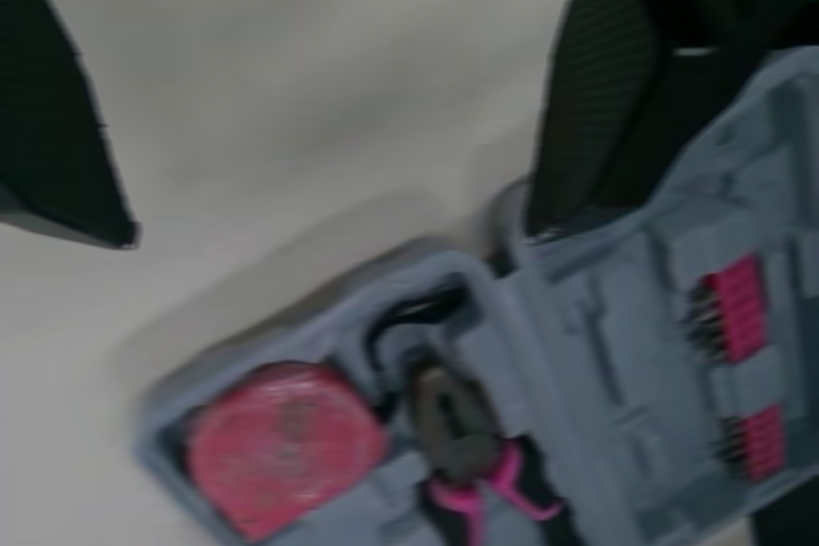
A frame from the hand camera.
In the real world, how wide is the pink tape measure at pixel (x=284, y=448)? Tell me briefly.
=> About 0.058 m.
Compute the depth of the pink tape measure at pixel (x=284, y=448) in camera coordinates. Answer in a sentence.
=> It's roughly 0.179 m from the lens.
